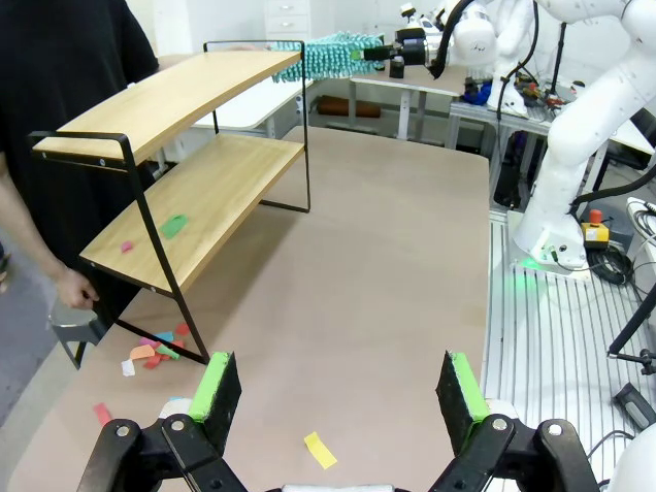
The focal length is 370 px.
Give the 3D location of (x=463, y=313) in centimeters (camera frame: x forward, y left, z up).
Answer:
(59.1, -22.6, -11.2)

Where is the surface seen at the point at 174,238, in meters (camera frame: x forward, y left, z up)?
(0.491, 0.213, 0.010)

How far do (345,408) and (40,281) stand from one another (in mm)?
2250

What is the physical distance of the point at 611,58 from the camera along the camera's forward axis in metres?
2.17

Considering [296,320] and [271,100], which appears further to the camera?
[271,100]

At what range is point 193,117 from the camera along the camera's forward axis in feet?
1.22

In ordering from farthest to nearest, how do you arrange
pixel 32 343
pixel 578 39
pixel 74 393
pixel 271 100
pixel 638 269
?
1. pixel 578 39
2. pixel 32 343
3. pixel 271 100
4. pixel 638 269
5. pixel 74 393

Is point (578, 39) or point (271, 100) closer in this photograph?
point (271, 100)

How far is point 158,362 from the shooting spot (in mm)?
518

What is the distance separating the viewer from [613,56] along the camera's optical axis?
214.3 cm

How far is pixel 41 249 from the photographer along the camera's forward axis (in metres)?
0.60

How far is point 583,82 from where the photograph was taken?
2.39 metres

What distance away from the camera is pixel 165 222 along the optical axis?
51.7 cm

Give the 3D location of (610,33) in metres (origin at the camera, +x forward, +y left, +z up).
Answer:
(2.043, -2.281, 1.747)

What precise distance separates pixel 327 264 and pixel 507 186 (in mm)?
1991

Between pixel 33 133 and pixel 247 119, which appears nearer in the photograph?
pixel 33 133

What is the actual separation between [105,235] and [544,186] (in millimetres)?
911

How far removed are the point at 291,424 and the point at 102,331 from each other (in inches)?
42.03

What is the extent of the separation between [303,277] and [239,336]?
159 mm

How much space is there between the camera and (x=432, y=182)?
2.932 feet

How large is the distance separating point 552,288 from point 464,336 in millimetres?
424

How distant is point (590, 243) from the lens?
865 millimetres

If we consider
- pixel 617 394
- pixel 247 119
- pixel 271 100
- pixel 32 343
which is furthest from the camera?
pixel 32 343
